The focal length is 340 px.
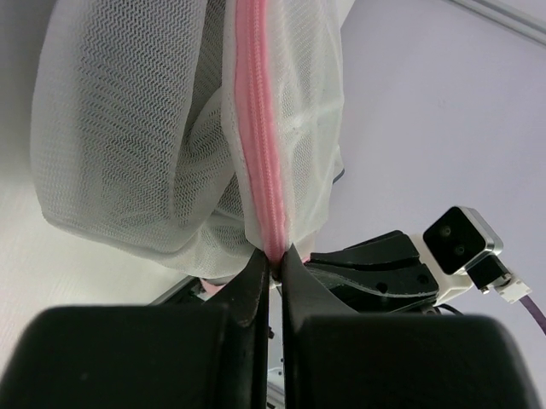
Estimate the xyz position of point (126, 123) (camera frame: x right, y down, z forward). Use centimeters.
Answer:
(-5.2, -2.9, 11.5)

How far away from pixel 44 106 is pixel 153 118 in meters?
0.034

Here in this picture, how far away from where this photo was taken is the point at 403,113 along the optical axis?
29.29 inches

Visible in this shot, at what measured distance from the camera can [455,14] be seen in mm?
715

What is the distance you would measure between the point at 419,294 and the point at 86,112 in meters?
0.214

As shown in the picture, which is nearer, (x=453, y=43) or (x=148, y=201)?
(x=148, y=201)

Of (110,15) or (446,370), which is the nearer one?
(446,370)

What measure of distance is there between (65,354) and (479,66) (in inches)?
34.70

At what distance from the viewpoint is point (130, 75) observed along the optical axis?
10.8cm

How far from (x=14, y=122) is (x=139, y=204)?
54 mm

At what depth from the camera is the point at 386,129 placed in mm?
751

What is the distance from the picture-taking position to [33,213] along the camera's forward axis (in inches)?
6.11

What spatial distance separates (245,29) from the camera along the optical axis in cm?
10.5

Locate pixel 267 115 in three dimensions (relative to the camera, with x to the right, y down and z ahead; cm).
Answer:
(-0.3, -3.1, 11.3)

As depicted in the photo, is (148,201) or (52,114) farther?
(148,201)

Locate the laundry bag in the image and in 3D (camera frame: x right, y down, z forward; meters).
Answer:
[128,128], at (-0.052, -0.027, 0.116)

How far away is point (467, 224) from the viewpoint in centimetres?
24.5

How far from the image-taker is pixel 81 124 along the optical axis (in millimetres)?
111
